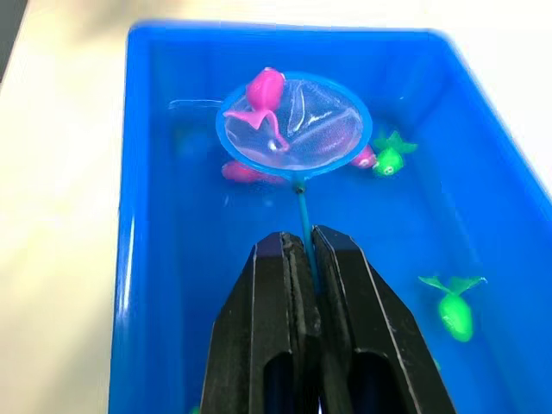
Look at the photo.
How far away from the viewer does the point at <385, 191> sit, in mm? Maybe 214 millimetres.
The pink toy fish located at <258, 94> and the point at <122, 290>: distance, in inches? Estimated: 4.2 inches.
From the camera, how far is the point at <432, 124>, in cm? Estimated at 21.7 centimetres.
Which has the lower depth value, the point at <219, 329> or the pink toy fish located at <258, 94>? The point at <219, 329>, by the look of it.
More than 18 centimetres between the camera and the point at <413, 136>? yes
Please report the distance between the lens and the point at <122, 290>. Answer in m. Roughly 0.110 metres.
